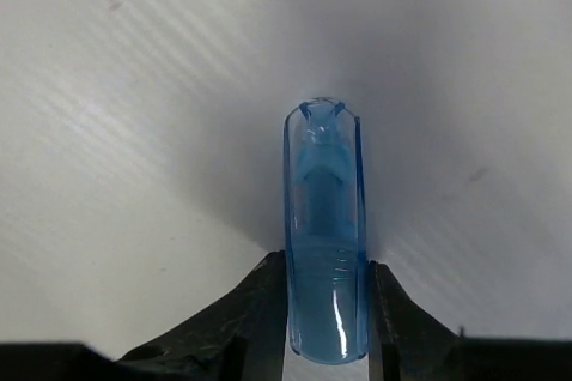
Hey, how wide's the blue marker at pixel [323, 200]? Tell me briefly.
Somewhere near 2.5 centimetres.
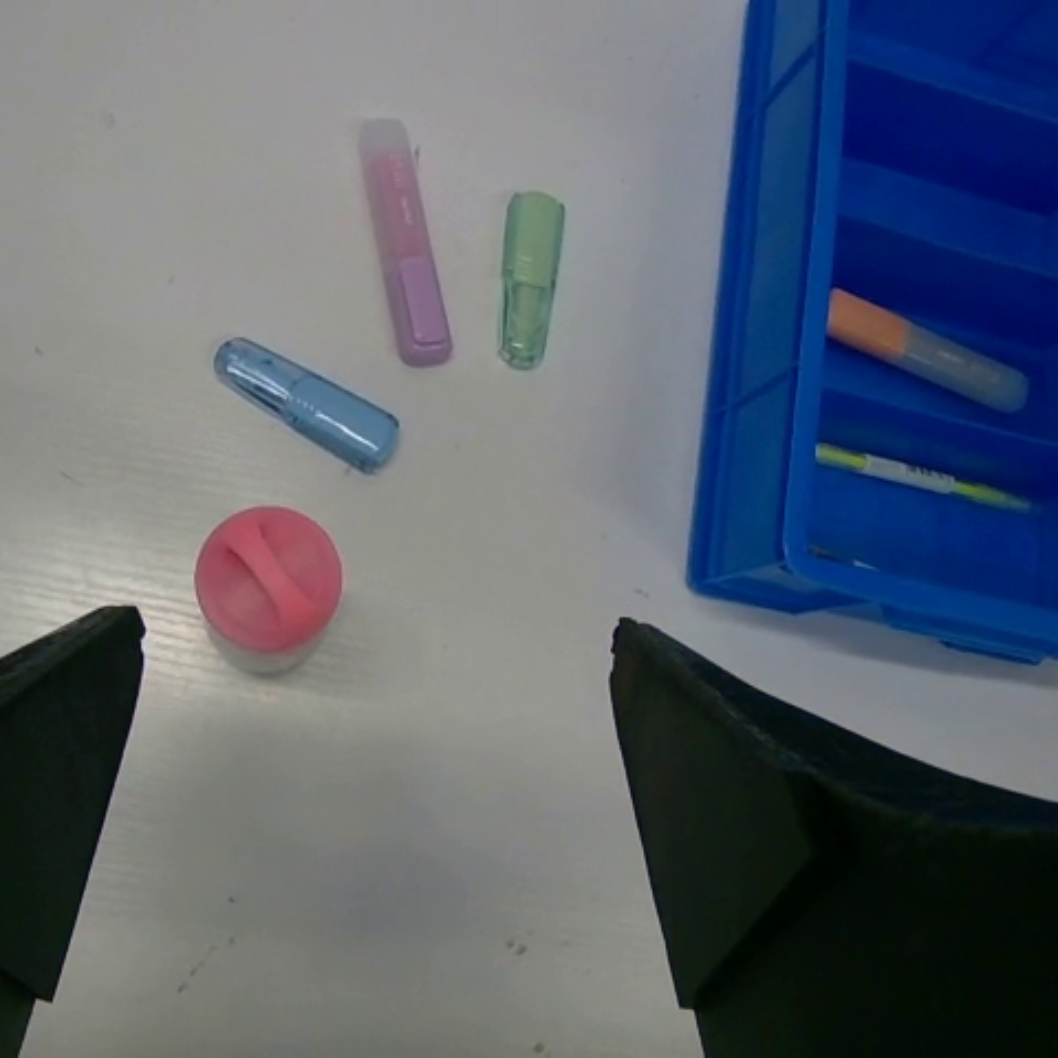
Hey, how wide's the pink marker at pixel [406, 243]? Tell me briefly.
Somewhere near 2.4 centimetres.
